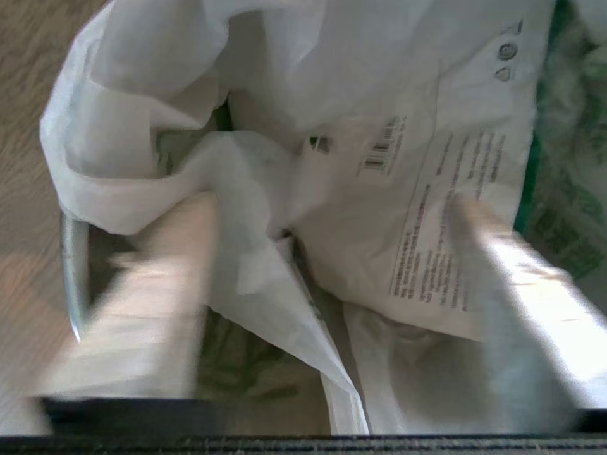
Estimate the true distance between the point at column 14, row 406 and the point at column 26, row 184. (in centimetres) 32.9 centimetres
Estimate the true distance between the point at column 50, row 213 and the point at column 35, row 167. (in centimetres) 5.1 centimetres
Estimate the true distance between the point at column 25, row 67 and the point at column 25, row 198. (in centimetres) 12.9 centimetres
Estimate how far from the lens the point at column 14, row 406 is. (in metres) 0.532 metres
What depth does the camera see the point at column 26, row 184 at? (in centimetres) 40.1 centimetres
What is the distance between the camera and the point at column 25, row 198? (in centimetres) 40.7 centimetres
